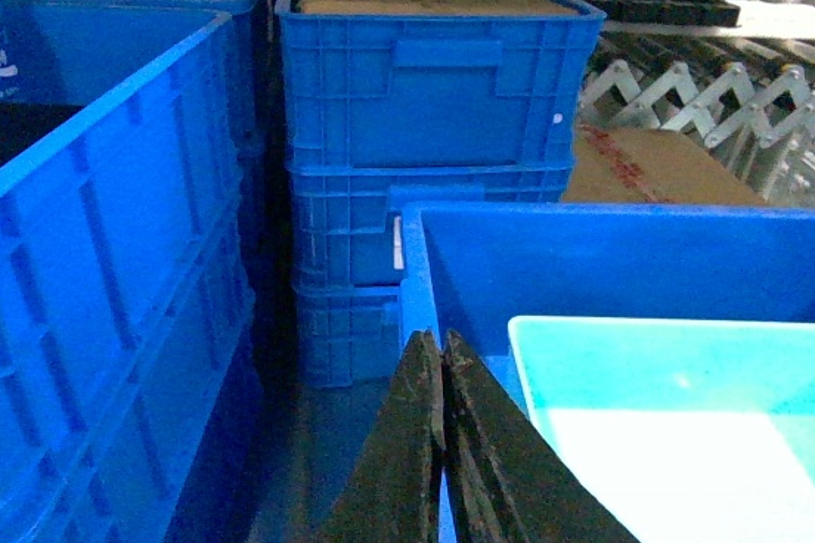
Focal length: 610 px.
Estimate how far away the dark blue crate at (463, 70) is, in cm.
60.8
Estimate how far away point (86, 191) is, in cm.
31.6
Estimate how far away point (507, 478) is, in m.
0.070
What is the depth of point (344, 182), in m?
0.626
